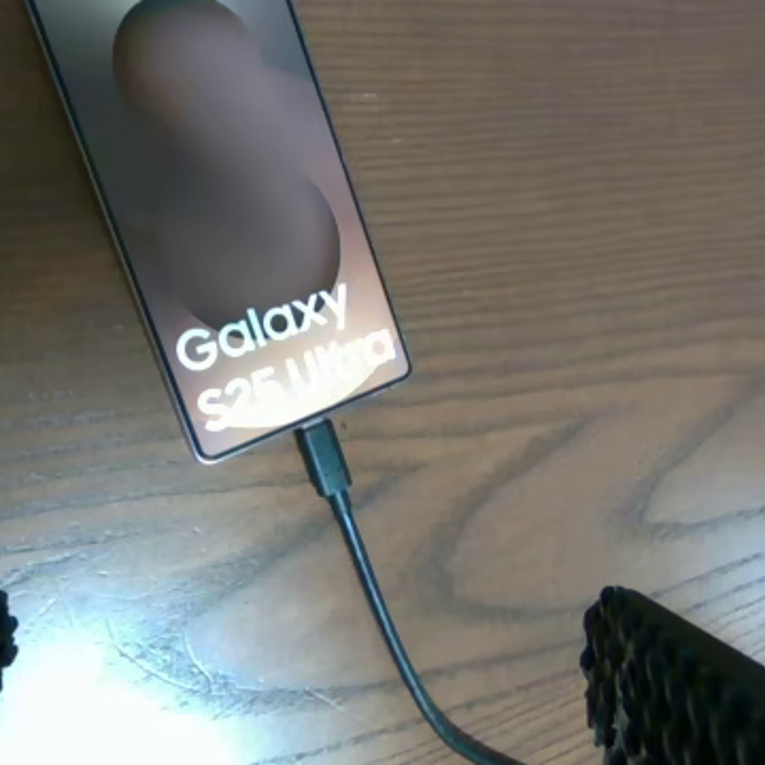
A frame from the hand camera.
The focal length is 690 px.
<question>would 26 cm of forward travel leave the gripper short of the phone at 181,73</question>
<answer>No.</answer>
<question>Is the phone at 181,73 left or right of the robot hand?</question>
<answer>Left.</answer>
